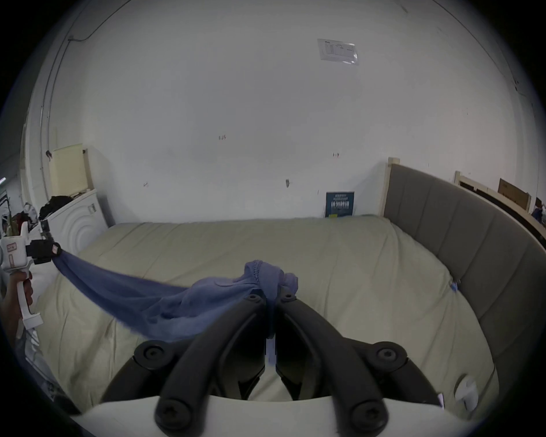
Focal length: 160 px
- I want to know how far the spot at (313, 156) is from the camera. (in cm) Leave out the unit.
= 81.3
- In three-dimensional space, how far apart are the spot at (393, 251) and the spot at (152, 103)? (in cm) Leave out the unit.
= 149.4
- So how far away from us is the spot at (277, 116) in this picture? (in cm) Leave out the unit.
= 73.4
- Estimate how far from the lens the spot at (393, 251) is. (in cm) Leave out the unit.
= 50.6
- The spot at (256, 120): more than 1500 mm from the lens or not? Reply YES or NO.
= NO.
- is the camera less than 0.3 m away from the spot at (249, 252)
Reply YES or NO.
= NO.
